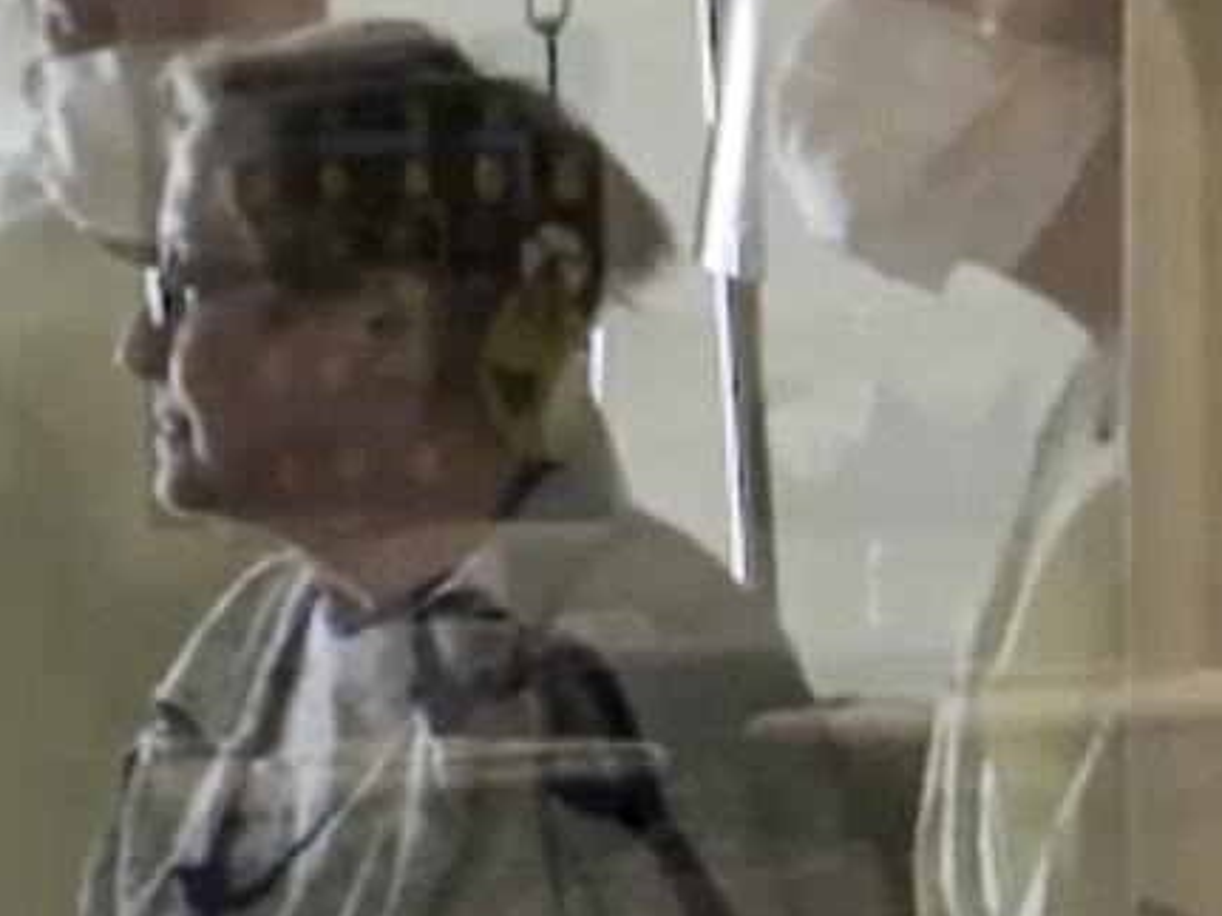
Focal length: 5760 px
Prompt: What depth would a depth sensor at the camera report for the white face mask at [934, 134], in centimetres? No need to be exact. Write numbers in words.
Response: Two hundred fifty-eight centimetres

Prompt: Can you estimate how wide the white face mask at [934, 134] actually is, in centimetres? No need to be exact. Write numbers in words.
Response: Fourteen centimetres

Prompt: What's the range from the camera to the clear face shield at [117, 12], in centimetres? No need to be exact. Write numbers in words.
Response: Two hundred ninety-seven centimetres

